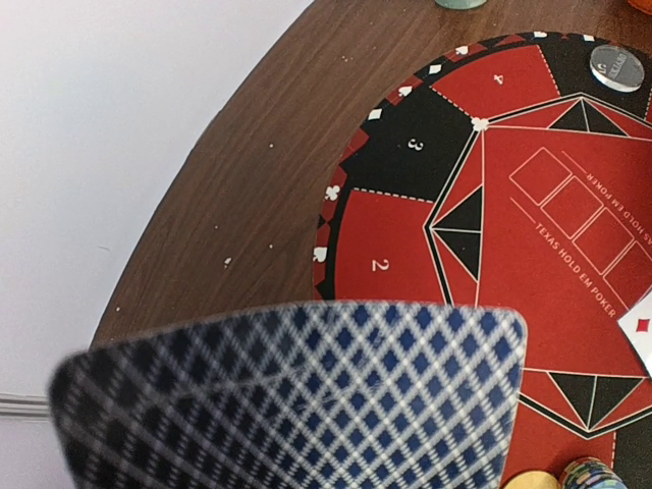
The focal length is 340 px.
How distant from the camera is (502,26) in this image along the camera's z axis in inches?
11.76

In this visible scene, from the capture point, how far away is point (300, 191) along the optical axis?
336 millimetres

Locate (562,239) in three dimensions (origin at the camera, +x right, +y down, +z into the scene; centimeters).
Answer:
(17.5, -1.1, 22.4)

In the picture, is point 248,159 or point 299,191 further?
point 248,159

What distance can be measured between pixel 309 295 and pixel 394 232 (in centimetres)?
9.2

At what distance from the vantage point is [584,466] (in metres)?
0.159

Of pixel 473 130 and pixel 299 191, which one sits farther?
pixel 299 191

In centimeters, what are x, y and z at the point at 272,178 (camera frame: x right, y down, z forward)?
(-6.8, -8.1, 35.6)

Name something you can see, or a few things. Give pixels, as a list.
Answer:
- blue-backed card (296, 398)

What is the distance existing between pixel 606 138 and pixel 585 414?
9.01 inches

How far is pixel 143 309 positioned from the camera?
0.387m

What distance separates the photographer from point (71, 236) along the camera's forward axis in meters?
0.360

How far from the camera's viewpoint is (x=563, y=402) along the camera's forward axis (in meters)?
0.192

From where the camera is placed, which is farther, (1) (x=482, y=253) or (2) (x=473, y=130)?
(2) (x=473, y=130)

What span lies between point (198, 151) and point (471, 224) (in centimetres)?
36.3

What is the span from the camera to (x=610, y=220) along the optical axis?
0.210 metres

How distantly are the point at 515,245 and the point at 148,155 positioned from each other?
0.439 metres

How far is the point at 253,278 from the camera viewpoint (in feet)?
1.079
